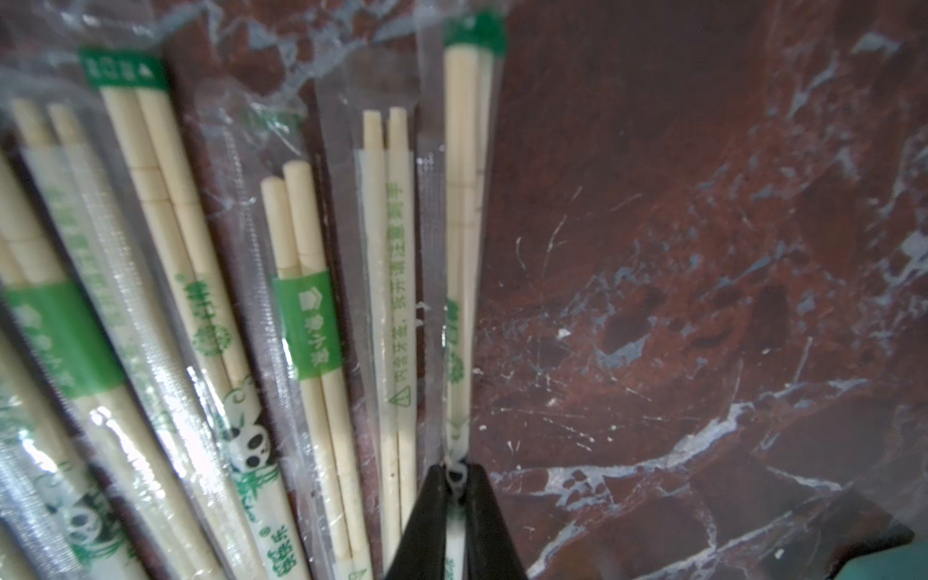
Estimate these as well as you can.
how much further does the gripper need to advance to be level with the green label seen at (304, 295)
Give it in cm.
about 0.9 centimetres
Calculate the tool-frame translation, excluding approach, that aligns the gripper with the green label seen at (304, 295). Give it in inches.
1.5 inches left, then 2.0 inches up
